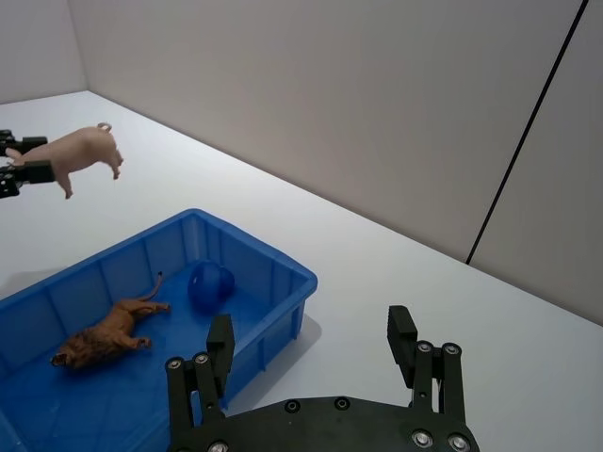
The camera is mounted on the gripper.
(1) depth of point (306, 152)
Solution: 58.7 cm.
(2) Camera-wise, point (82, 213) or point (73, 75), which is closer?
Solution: Point (82, 213).
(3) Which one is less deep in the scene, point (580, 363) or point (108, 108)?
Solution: Point (580, 363).
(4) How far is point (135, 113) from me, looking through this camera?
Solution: 82.0 cm.
